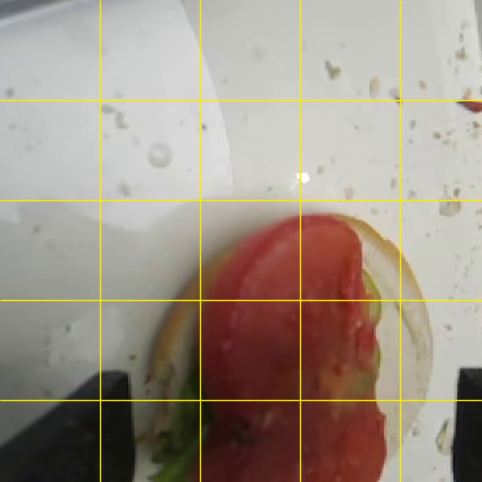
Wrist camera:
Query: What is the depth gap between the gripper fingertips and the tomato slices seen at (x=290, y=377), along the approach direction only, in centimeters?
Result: 2.7
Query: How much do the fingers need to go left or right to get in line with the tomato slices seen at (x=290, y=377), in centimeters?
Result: left 0.1
